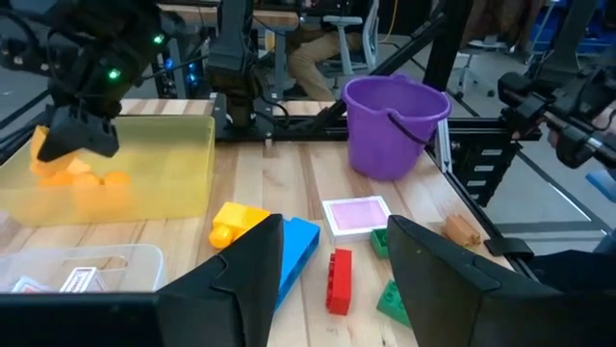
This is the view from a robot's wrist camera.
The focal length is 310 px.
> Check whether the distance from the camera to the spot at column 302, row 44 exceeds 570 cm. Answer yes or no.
no
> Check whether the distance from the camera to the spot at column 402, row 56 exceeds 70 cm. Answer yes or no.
no
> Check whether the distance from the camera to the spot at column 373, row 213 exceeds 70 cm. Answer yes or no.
no
